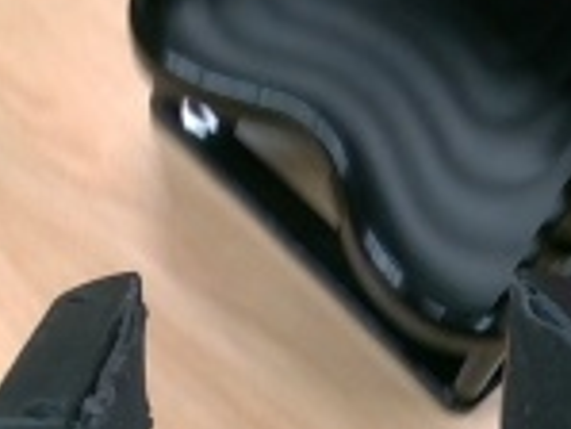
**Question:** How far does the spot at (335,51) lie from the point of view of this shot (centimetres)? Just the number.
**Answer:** 40.8

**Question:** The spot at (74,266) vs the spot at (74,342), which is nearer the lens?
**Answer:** spot at (74,342)

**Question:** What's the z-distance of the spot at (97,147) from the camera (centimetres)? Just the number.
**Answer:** 52.2

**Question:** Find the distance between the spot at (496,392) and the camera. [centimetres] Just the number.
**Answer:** 44.3

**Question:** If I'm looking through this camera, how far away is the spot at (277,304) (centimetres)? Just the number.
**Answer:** 46.8

